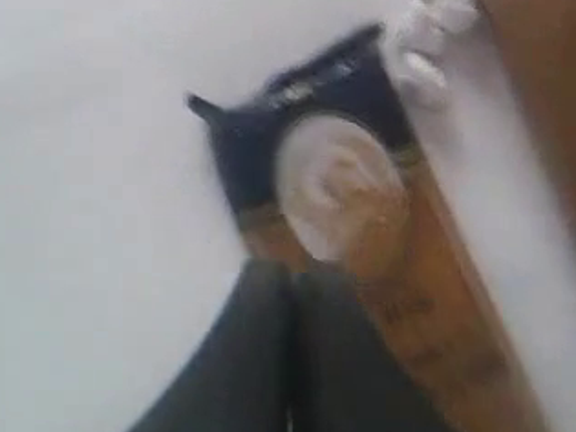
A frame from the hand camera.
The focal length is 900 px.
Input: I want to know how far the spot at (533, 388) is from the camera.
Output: 0.395 meters
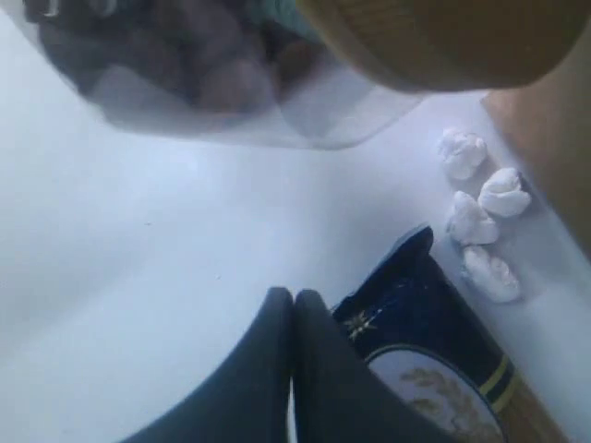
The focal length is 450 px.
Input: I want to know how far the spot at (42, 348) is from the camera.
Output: 0.259 meters
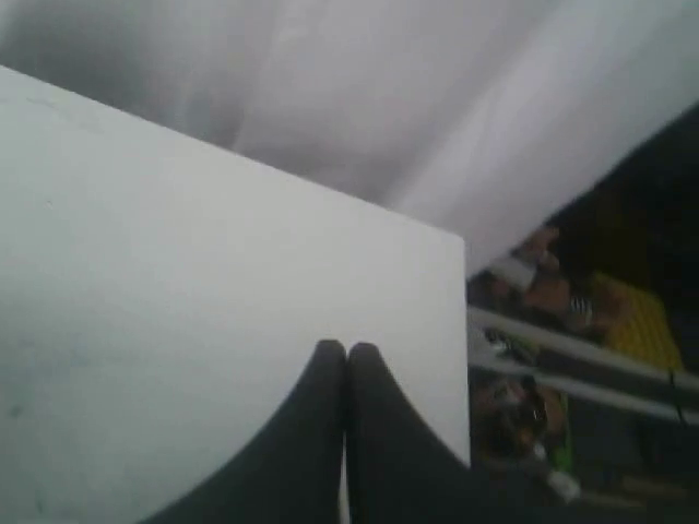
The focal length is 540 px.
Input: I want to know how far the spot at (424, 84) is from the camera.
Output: 0.599 meters
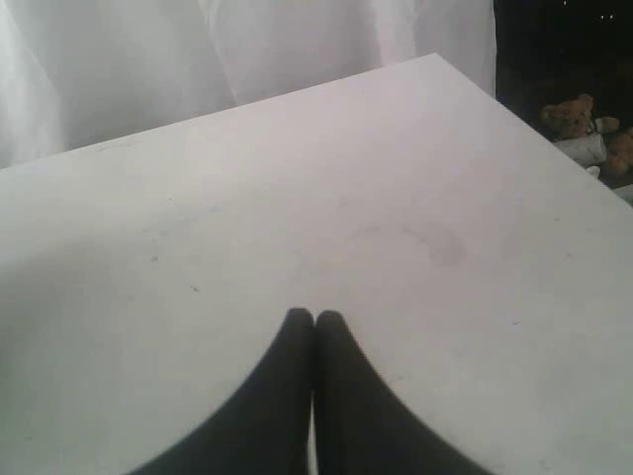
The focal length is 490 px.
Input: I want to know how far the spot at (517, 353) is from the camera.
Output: 0.291 meters
